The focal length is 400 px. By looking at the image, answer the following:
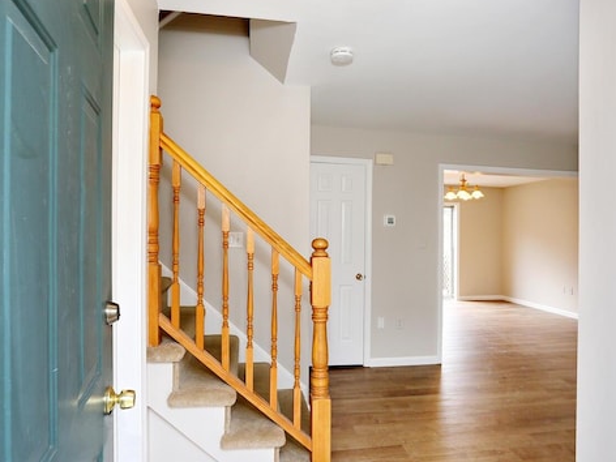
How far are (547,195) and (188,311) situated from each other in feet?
22.9

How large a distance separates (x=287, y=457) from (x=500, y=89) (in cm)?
287

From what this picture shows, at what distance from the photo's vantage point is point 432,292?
4192 mm

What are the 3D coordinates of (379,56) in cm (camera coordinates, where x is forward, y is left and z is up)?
(244, -44, 107)

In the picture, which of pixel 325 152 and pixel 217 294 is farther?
pixel 325 152

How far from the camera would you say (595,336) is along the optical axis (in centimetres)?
136

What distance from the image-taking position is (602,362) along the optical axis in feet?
4.34

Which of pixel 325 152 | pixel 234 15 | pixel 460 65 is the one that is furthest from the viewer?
pixel 325 152

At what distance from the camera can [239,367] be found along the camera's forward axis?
2.48 meters

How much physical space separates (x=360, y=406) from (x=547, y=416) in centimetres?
141

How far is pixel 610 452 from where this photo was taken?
1274 mm

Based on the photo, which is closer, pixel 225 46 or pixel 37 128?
pixel 37 128

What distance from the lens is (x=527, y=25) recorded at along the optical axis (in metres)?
2.01

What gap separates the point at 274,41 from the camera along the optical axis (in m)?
2.44

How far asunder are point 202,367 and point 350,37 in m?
1.98

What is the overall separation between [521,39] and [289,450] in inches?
101

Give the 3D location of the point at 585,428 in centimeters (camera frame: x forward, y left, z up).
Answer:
(138, -102, -73)

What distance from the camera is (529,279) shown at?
24.8 feet

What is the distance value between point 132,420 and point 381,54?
233cm

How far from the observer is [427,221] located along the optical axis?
4.22m

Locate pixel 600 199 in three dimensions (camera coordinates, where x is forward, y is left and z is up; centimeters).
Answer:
(134, -103, 11)

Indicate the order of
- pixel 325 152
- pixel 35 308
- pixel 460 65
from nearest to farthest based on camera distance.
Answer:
1. pixel 35 308
2. pixel 460 65
3. pixel 325 152

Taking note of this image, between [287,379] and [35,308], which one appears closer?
[35,308]
